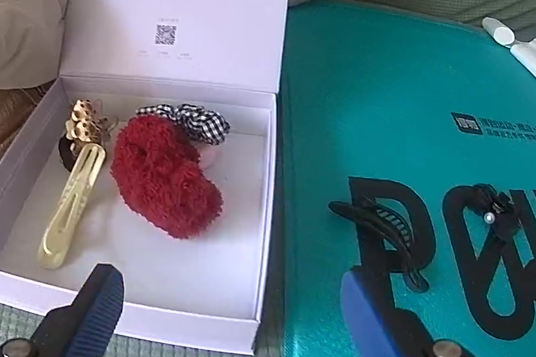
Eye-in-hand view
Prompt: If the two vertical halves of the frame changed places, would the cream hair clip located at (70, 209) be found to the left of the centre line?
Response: no

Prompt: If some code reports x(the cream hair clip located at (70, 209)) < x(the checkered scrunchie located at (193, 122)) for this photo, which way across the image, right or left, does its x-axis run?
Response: right

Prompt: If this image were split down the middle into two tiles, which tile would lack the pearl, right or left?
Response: left

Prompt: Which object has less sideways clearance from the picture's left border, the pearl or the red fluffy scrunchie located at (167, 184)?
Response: the red fluffy scrunchie

